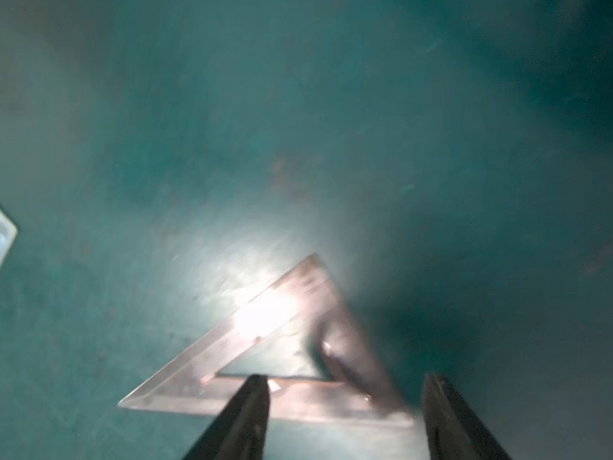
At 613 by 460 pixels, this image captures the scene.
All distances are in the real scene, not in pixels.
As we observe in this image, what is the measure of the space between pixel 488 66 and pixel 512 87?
11mm

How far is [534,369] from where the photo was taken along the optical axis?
0.095m

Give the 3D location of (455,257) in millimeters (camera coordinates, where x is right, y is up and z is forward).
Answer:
(56, -9, 103)

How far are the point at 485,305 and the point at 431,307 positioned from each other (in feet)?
0.062

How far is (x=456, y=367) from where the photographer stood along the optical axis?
10.3 centimetres

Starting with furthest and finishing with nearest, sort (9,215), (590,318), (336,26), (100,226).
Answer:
(9,215), (100,226), (336,26), (590,318)

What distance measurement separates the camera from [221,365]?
13.6 cm

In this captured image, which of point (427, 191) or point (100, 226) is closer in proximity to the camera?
point (427, 191)

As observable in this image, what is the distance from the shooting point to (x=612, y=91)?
3.42 inches

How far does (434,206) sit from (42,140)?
0.671 ft

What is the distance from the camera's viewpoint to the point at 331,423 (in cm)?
11.9

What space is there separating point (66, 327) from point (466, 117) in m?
0.215

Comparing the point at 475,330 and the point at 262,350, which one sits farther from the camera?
the point at 262,350

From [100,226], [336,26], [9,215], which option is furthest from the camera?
[9,215]

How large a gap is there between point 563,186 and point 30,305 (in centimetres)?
25.9

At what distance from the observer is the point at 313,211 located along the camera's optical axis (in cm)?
12.1

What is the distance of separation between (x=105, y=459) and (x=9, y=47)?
0.214 metres

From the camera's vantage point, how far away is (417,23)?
10.8 centimetres

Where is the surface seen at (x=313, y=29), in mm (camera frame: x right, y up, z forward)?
(4, 78, 121)

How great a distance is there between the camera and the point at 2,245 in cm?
18.3

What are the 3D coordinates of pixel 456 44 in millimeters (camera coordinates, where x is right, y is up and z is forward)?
(56, 65, 103)

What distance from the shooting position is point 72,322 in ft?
0.542

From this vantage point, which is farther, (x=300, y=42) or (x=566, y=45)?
(x=300, y=42)
